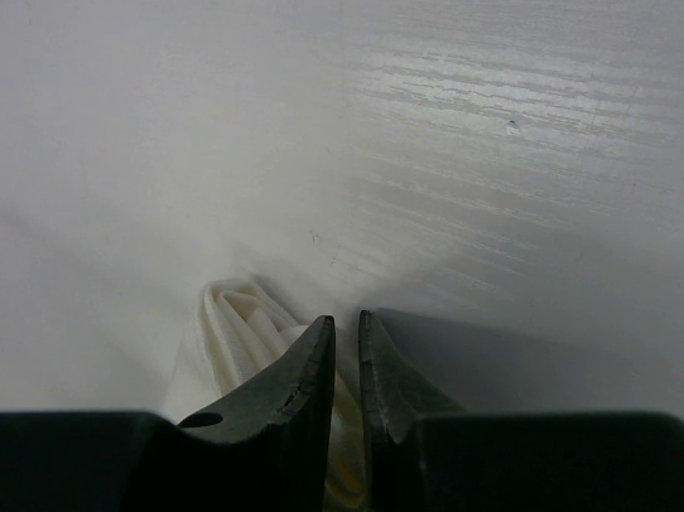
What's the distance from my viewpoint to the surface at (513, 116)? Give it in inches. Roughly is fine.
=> It's about 4 in away.
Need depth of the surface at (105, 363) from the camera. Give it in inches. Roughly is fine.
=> Roughly 10 in from the viewpoint.
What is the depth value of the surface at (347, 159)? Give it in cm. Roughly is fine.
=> About 14 cm.
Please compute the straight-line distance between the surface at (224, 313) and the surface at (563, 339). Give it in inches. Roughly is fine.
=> Estimated: 4 in.
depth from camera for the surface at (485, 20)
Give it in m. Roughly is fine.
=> The surface at (485, 20) sits about 0.11 m away.
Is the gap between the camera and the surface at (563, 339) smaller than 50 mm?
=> No
